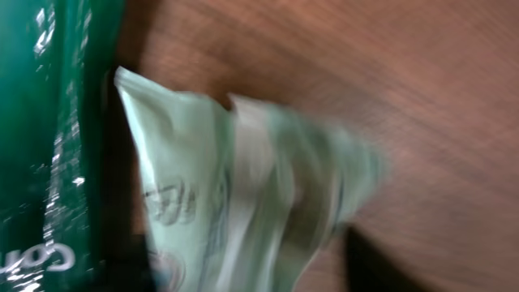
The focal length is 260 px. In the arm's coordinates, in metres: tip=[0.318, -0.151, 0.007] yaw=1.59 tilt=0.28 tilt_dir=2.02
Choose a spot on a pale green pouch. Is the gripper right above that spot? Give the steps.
Pale green pouch: at (258, 177)
Spot straight below the gripper: (249, 220)
Gap right in the image ~ 0.004 m
Gap up in the image ~ 0.018 m
Image right, in the arm's axes = (cos(yaw), sin(yaw)) = (cos(1.59), sin(1.59)) = (-0.019, 1.000)
Image up, in the arm's axes = (-sin(yaw), cos(yaw)) = (-1.000, -0.019)
Move = gap right * image right + gap up * image up = 0.004 * (-0.019, 1.000) + 0.018 * (-1.000, -0.019) = (-0.018, 0.004) m
Goal = tip + move = (0.318, -0.151) + (-0.018, 0.004) = (0.300, -0.147) m
Distance to move = sqrt((-0.018)**2 + 0.004**2) = 0.018 m
Lined up (within 0.02 m)? 0.018 < 0.02, so yes
